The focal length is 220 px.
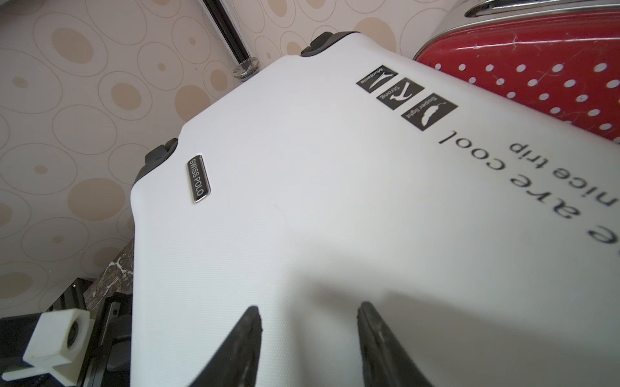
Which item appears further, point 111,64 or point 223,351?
point 111,64

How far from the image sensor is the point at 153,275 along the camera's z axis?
15.2 cm

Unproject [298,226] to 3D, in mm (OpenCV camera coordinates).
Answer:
(-6, 19, 131)

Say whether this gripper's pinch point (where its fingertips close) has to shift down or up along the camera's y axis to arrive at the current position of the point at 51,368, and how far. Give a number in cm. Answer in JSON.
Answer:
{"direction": "down", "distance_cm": 8.0}

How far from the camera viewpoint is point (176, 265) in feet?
0.49

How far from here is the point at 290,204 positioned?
0.14 m

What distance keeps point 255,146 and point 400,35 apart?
0.39m

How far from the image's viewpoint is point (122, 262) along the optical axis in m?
0.53

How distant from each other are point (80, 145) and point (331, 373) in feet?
2.25

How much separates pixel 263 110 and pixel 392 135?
0.430ft

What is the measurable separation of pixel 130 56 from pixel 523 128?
72.4 centimetres

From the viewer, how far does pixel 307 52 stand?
0.25 m

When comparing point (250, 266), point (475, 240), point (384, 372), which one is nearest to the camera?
point (384, 372)

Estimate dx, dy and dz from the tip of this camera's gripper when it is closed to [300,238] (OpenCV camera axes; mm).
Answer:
(-5, -25, 32)

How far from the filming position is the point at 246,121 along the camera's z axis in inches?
8.56

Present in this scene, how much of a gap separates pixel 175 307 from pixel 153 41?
65.7cm

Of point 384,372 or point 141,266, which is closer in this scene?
point 384,372

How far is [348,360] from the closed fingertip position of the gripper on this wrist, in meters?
0.03

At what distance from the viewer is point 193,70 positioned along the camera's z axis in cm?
62.4

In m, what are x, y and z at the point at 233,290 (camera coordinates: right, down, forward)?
(-0.043, 0.053, 0.125)

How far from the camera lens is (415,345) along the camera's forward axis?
9.2 cm

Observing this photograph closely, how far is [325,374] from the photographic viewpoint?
0.322ft

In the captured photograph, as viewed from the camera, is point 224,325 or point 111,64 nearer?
point 224,325

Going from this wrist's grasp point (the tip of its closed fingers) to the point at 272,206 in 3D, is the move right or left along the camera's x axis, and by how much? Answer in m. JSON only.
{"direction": "left", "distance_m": 0.025}

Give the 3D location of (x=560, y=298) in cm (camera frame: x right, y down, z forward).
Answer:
(10.0, 4.0, 8.7)

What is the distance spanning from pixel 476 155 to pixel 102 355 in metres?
0.35

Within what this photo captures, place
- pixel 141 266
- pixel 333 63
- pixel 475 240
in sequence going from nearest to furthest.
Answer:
pixel 475 240, pixel 141 266, pixel 333 63
